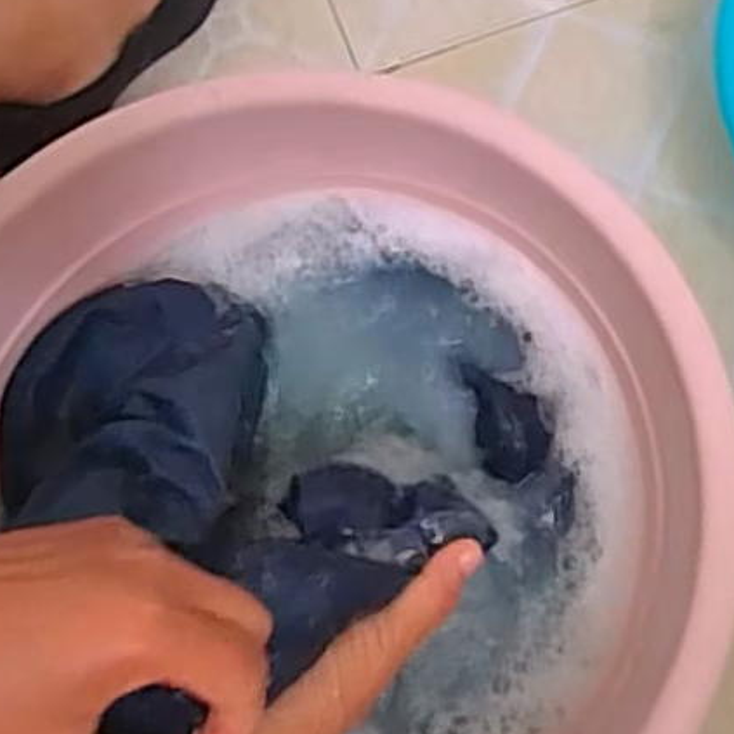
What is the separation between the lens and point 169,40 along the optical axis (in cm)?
77.6

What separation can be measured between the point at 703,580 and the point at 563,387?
13.9cm

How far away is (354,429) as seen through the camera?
603 millimetres

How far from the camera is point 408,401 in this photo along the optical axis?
60.0 centimetres

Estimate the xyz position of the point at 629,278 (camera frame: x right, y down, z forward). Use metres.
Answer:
(0.131, -0.045, 0.522)

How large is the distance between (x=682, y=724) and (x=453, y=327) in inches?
9.45

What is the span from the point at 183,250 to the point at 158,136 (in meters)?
0.08

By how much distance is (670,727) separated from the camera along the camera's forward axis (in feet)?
1.51

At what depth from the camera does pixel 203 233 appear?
24.80 inches

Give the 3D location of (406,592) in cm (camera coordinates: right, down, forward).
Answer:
(1.8, 9.2, 45.4)

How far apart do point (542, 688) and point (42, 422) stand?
0.29 metres

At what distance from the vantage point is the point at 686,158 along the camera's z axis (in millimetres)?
704

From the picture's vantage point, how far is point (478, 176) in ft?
1.82

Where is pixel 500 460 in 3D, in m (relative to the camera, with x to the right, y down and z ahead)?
(0.073, 0.049, 0.579)

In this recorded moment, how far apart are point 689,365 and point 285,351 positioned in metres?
0.23

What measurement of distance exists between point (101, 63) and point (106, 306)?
218 mm

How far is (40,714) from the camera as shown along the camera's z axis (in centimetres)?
35.6

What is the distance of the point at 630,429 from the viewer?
56.1cm
